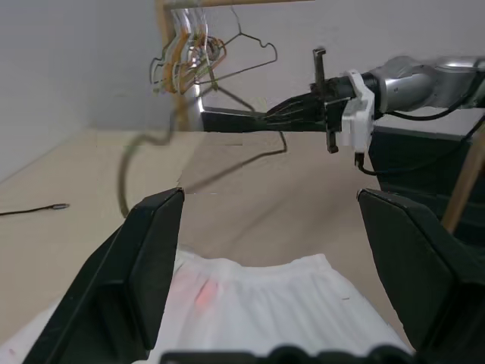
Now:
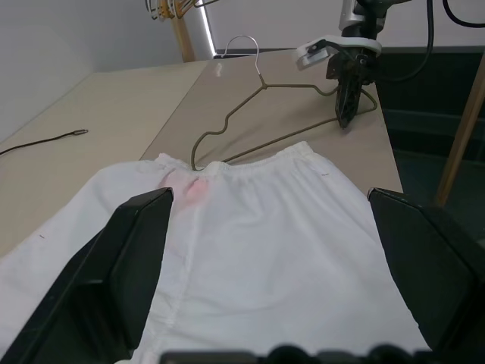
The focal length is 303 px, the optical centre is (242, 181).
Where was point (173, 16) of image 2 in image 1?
[176, 91]
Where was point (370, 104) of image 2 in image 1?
hidden
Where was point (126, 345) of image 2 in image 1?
on the gripper
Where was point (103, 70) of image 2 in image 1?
[94, 128]
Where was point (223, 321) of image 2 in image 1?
out of view
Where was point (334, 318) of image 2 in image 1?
out of view
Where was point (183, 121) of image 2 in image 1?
hidden
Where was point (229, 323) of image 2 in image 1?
out of view
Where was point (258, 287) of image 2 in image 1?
out of view
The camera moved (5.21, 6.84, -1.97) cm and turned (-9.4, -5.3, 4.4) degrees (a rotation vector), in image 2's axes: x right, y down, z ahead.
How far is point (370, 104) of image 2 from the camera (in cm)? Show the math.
Match in image 1: hidden, so can't triangulate
Depth ≈ 50.7 cm
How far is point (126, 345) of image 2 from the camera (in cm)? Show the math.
Match in image 1: it moves with the camera, so can't triangulate
Depth ≈ 6.9 cm
